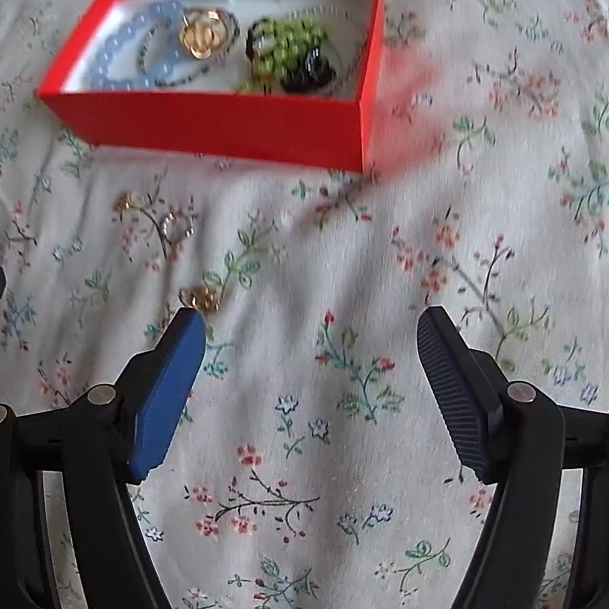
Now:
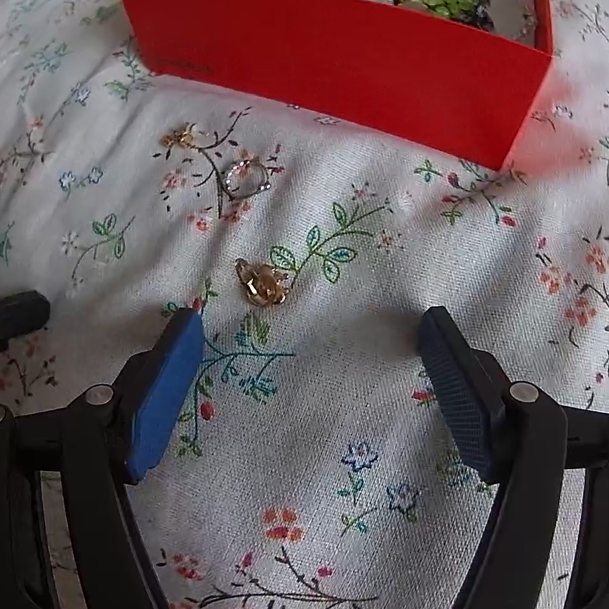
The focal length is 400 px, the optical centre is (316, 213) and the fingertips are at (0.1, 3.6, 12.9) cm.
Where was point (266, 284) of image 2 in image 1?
[203, 300]
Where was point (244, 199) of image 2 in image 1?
[178, 242]
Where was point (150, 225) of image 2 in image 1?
[122, 274]
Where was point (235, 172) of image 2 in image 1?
[168, 222]
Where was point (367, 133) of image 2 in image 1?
[255, 169]
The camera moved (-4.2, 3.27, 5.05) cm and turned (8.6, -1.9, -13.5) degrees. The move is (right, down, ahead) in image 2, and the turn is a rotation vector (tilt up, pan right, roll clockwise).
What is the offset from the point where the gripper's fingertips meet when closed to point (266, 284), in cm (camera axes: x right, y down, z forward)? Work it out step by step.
In image 1: (203, 300)
Lens distortion: too large to triangulate
Depth by eye ≈ 12.3 cm
Right of the camera = (x - centre x) · depth / focal length = (266 - 316) · 12.3 / 400 = -1.5 cm
Down from the camera = (y - centre y) · depth / focal length = (284 - 213) · 12.3 / 400 = 2.2 cm
Offset = (right, down, depth) - fingertips = (-1.5, 2.2, 12.3) - (0.1, 3.6, 12.9) = (-1.6, -1.4, -0.6) cm
Between the fingers? maybe
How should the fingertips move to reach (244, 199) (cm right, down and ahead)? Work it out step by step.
In image 1: (178, 242)
Lens distortion: small
Without the rotation = (178, 242) rotated by (-8.6, 1.9, 13.5) degrees = (180, 270)
Shift in y = 270 - 199 = 71 px
Pixels from centre = 270 - 213 = 57 px
Depth = (focal length · move down - pixels from centre · move ahead) / shift = (400 · 3.27 - 57 · 5.05) / 71 = (1308 - 287.85) / 71 = 1020.15 / 71 = 14.4 cm
Right of the camera = (x - centre x) · depth / focal length = (244 - 316) · 14.4 / 400 = -2.6 cm
Down from the camera = (y - centre y) · depth / focal length = (199 - 213) · 14.4 / 400 = -0.5 cm
Offset = (right, down, depth) - fingertips = (-2.6, -0.5, 14.4) - (0.1, 3.6, 12.9) = (-2.7, -4.1, 1.5) cm
Between the fingers? no
